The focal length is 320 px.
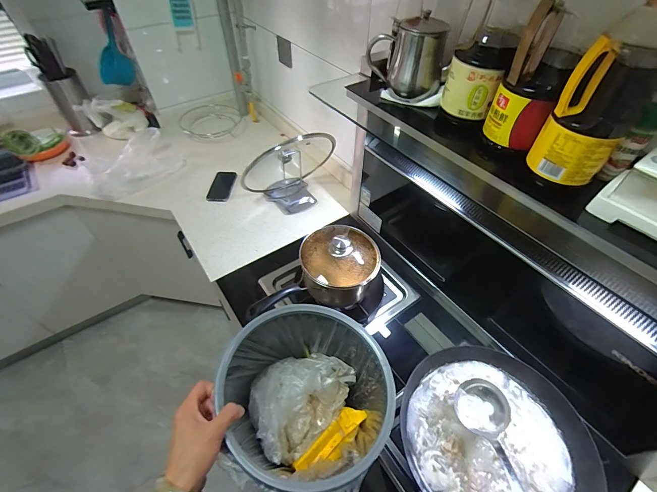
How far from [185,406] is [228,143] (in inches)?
47.78

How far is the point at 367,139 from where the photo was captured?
2.798ft

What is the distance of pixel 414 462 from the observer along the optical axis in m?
0.548

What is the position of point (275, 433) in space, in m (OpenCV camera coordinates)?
(-0.081, 0.288, 0.486)

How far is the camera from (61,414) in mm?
1415

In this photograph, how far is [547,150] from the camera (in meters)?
0.434

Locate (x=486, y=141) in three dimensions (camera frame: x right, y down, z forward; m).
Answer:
(0.265, -0.175, 0.531)

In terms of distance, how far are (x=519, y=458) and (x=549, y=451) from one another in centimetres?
5.7

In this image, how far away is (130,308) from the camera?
67.73 inches

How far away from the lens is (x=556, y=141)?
1.370 feet

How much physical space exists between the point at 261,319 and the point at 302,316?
70 mm

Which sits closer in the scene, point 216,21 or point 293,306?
point 293,306

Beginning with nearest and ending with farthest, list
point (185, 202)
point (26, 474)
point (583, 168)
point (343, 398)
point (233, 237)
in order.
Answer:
point (583, 168), point (343, 398), point (233, 237), point (185, 202), point (26, 474)

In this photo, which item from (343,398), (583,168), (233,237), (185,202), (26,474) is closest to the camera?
(583,168)

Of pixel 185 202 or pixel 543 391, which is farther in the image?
pixel 185 202

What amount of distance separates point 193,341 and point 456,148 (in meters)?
1.598

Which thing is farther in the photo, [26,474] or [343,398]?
[26,474]

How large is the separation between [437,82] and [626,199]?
0.373m

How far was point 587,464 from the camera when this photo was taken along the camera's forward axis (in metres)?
0.513

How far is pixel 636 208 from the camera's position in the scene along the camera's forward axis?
1.305 feet

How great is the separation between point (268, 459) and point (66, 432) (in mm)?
1474

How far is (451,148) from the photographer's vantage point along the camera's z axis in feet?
1.977

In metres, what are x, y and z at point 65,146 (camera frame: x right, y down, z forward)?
(-1.125, -0.424, 1.357)
